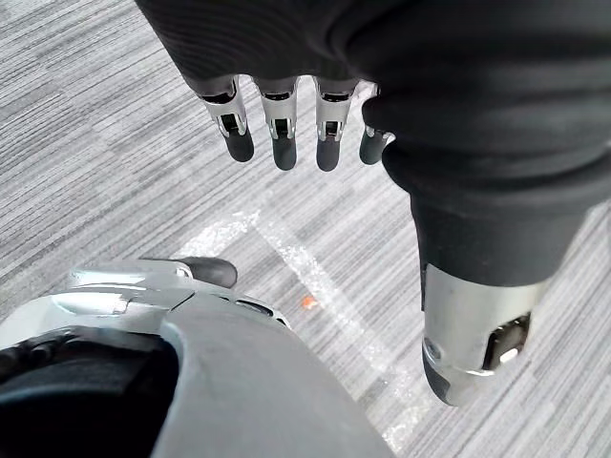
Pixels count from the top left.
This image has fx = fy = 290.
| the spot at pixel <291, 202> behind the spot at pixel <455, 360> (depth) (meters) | 0.498 |
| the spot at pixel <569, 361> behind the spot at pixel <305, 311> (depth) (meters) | 0.190 |
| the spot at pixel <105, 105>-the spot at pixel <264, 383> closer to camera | spot at pixel <264, 383> |
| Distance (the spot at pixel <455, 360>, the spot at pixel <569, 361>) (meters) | 0.978 |
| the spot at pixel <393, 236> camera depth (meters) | 0.644 |
